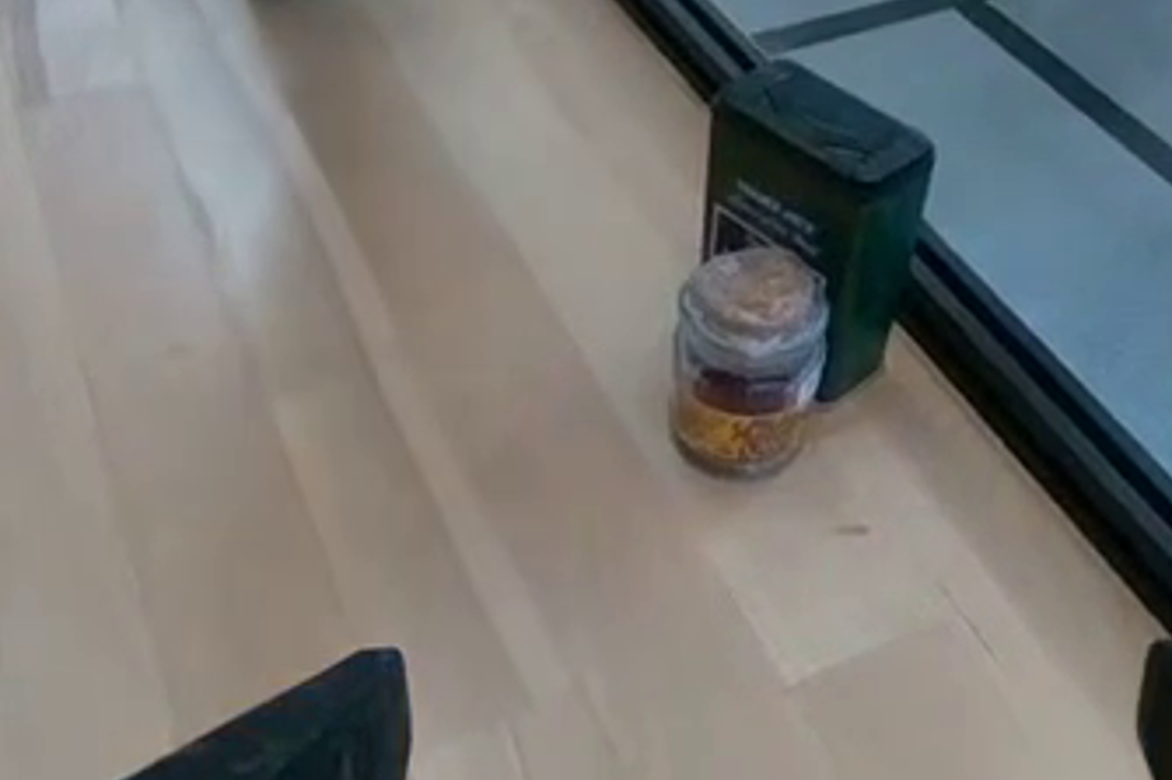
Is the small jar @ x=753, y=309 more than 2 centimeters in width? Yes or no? Yes
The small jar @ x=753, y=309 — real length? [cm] 6.3 centimeters
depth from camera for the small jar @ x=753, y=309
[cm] 29.1 centimeters
